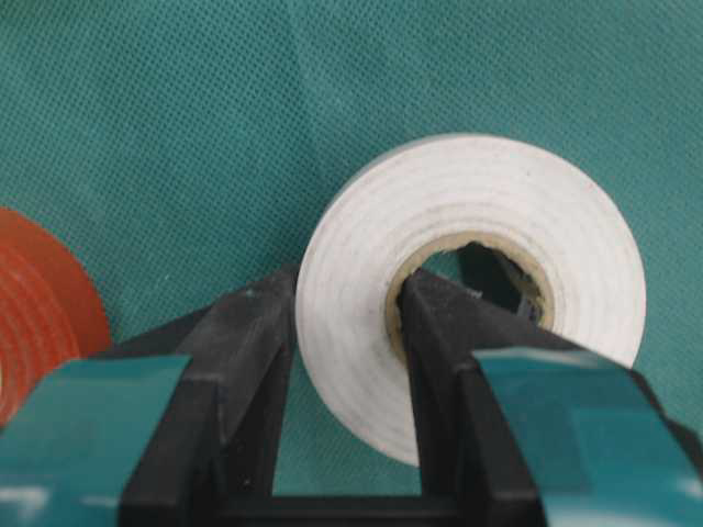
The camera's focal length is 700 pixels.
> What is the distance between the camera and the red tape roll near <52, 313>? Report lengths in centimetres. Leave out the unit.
15.2
